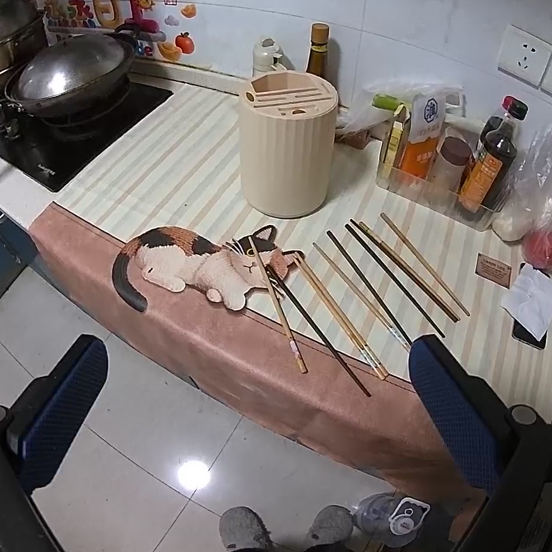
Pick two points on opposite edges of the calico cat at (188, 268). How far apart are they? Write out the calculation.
Actual size ≈ 28.5 cm
Endpoints: (112, 270), (289, 266)
Size in pixels = sqrt((289 - 112)^2 + (270 - 266)^2) = 177 px
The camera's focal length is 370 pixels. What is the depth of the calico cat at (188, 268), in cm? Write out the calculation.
Distance from the camera = focal length * actual size / size in pixels = 370 * 28.5 / 177 = 59.6 cm
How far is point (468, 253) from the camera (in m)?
0.563
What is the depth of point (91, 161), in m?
0.725
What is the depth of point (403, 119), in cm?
56.3
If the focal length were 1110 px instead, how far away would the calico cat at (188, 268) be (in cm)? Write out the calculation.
Distance from the camera = focal length * actual size / size in pixels = 1110 * 28.5 / 177 = 178.7 cm
